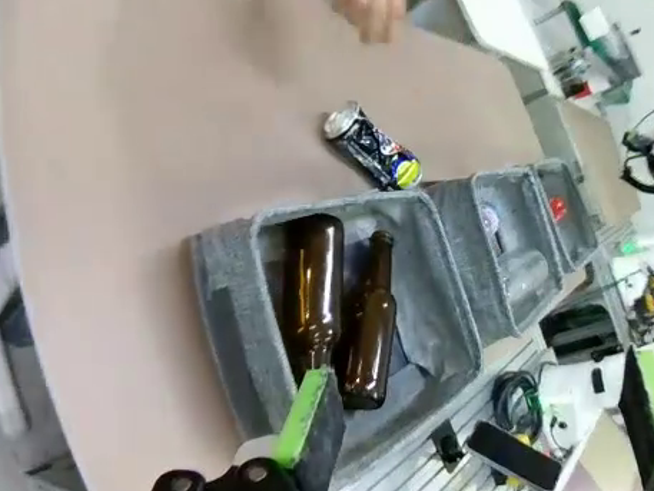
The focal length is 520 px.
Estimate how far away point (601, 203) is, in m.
2.201
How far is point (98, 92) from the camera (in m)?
0.382
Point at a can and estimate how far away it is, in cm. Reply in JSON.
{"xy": [355, 136], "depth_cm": 58.9}
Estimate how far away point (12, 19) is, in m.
0.325
